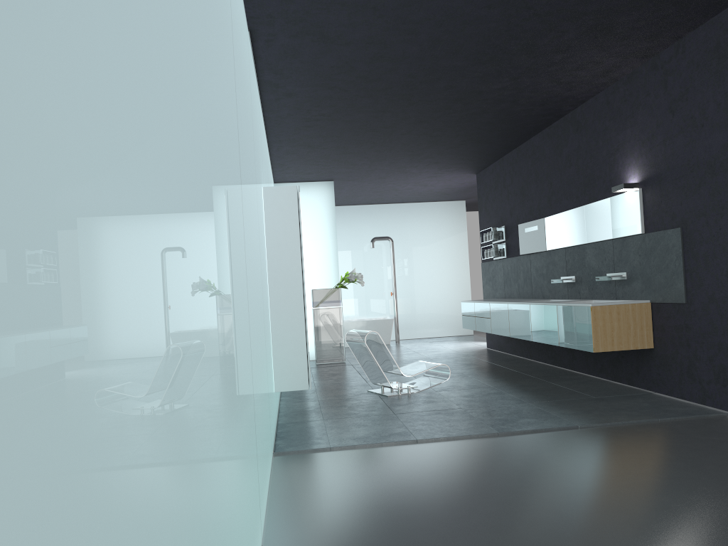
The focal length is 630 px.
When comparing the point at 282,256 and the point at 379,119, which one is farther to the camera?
the point at 379,119

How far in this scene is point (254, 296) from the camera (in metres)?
4.28

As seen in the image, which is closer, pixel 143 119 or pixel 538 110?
pixel 143 119

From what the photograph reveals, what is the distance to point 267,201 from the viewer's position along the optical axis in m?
6.79

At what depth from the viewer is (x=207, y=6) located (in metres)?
2.36

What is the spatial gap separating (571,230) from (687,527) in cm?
625

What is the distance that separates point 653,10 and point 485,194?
7418 mm

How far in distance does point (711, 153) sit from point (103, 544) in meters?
6.71

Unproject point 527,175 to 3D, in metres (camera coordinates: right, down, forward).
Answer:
(2.81, -1.91, 10.81)

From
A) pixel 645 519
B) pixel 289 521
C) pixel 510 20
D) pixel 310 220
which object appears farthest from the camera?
pixel 310 220

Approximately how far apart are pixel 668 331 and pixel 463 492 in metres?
3.96

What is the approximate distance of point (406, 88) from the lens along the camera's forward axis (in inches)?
298

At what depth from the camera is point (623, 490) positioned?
4.11 metres

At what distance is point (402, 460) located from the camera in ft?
16.9

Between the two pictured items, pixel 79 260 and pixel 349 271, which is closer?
pixel 79 260

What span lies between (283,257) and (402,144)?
4.46 meters

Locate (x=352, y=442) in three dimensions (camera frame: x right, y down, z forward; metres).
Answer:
(-0.10, 1.43, 5.80)

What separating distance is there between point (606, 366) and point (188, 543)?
8.01 metres

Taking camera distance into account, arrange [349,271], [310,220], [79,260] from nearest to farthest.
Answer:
[79,260] → [310,220] → [349,271]

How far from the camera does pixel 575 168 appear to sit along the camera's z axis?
9027 mm

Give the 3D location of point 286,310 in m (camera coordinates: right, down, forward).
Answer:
(-0.84, 0.25, 6.80)

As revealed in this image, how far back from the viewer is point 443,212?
17.6 metres

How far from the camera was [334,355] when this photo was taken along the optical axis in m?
12.5
